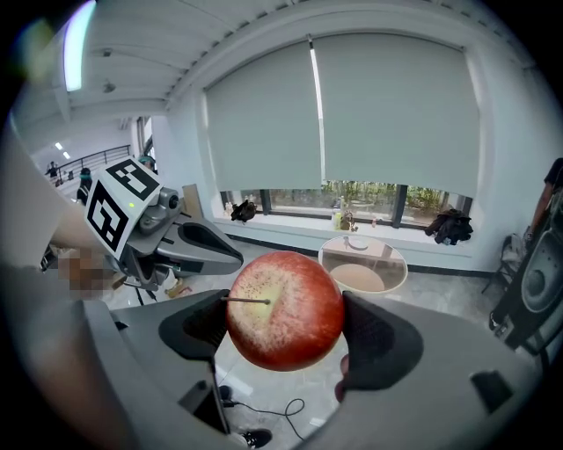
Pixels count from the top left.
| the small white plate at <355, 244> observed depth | 102.1 centimeters. |
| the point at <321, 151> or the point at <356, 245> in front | The point at <356, 245>. |
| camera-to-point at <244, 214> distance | 191.3 centimeters. |
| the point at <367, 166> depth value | 118.9 centimeters. |
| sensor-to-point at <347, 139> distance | 115.7 centimeters. |
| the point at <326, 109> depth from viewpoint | 109.8 centimeters. |
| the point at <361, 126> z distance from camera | 104.1 centimeters. |
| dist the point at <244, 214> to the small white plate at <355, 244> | 151.4 centimeters. |
